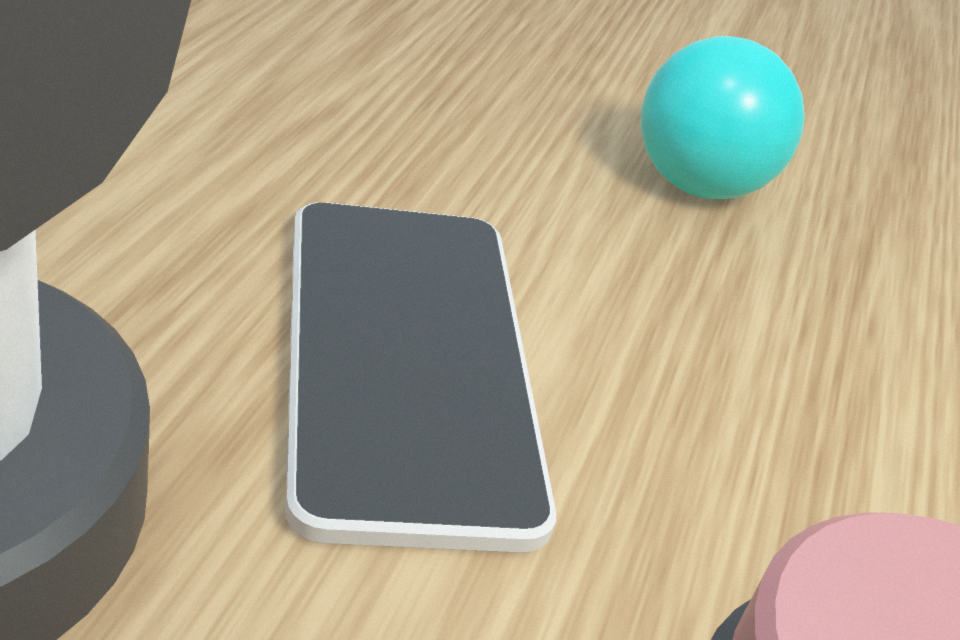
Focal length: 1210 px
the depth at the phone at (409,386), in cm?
That's 33.5 centimetres.
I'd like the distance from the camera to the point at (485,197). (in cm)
It's about 43.6 centimetres away.
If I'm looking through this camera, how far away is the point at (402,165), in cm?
About 44.3 centimetres.
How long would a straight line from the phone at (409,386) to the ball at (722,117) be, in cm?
I'd say 16.5 centimetres.
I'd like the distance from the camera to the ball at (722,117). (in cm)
Approximately 42.5 centimetres.
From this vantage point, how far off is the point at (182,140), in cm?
About 42.7 centimetres.
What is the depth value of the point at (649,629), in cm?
Maybe 29.5 centimetres.
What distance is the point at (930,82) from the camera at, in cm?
The depth is 60.0 centimetres.
